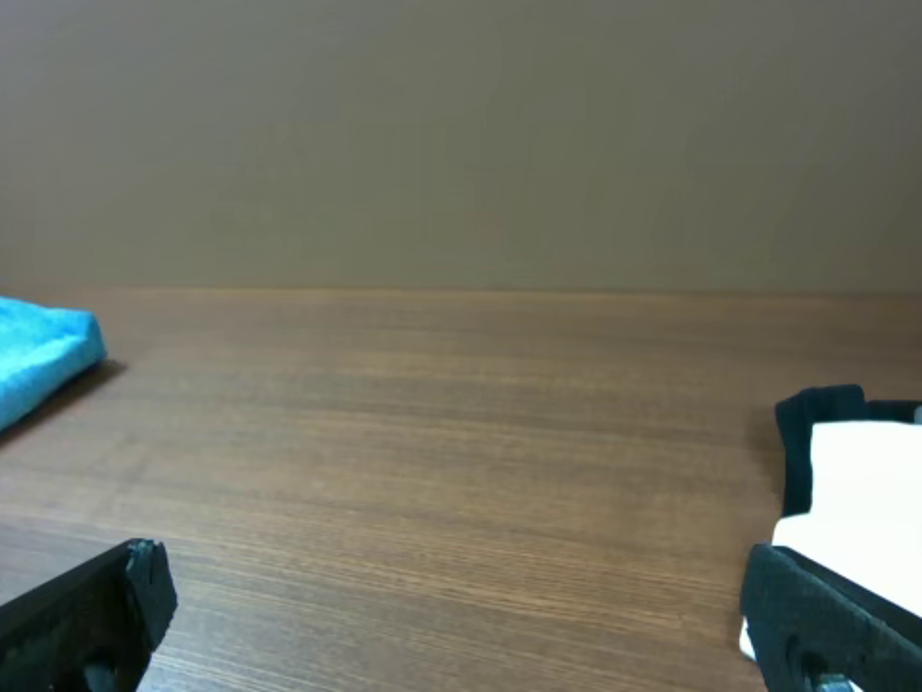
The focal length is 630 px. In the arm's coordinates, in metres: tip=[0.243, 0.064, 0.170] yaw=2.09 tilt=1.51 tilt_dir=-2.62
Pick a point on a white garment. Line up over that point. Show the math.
White garment: pixel (861, 535)
Going straight down, the gripper lands: below the image
Offset right in the image ≈ 0.170 m
Offset up in the image ≈ 0.142 m
Image right, in the arm's axes = (cos(yaw), sin(yaw)) = (cos(2.09), sin(2.09)) = (-0.496, 0.868)
Image up, in the arm's axes = (-sin(yaw), cos(yaw)) = (-0.868, -0.496)
Move = offset right * image right + offset up * image up = 0.170 * (-0.496, 0.868) + 0.142 * (-0.868, -0.496) = (-0.208, 0.077) m
Goal = tip + move = (0.243, 0.064) + (-0.208, 0.077) = (0.035, 0.141) m
Length of the move = sqrt((-0.208)^2 + 0.077^2) = 0.222 m
Lined up before the move (within 0.02 m)? 0.222 >= 0.02, so no
